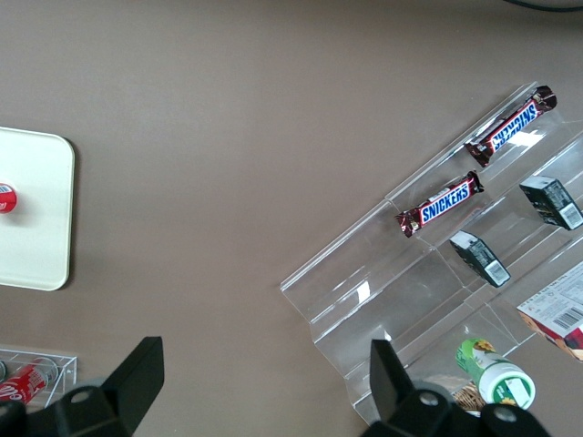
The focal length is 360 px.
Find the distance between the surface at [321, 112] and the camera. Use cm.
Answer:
Approx. 57.5 cm.
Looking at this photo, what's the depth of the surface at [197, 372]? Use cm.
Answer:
Approx. 63.3 cm.
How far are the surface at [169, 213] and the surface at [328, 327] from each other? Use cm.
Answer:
Approx. 32.1 cm.
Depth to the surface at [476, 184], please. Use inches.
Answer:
Approx. 20.8 in.
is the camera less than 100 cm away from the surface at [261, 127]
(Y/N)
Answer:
Y.
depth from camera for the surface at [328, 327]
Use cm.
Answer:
Approx. 58.9 cm.
